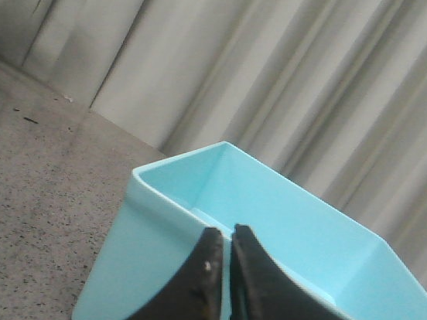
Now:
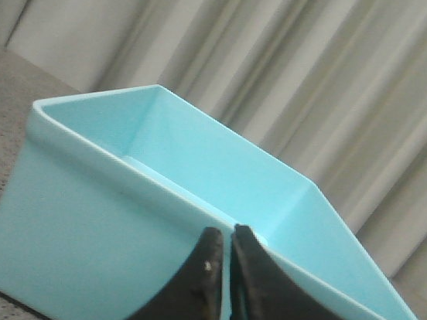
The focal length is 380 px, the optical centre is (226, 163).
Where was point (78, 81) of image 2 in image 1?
[150, 137]
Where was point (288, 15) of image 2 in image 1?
[349, 69]
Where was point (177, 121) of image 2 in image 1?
[242, 175]
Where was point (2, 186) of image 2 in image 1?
[90, 239]
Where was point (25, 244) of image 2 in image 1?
[116, 297]
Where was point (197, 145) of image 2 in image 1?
[261, 198]
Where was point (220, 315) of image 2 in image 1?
on the gripper
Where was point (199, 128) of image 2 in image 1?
[263, 182]
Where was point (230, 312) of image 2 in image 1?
on the gripper
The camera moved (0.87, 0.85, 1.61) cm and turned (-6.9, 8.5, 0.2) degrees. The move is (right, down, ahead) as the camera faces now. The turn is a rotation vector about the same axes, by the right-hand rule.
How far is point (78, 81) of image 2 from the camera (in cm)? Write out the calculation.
Same point in image 1: (150, 137)
Lens distortion: small
Corrected for the turn = (150, 137) rotated by (6.9, -8.5, -0.2) degrees = (87, 89)
Disparity in x = 87 - 78 = 9 px, too small to triangulate
Depth by eye ~ 66.7 cm
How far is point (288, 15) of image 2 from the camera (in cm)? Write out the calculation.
Same point in image 1: (349, 69)
Lens distortion: small
Corrected for the turn = (349, 69) rotated by (6.9, -8.5, -0.2) degrees = (292, 23)
Disparity in y = 23 - 15 = 8 px, too small to triangulate
Depth by eye ~ 66.3 cm
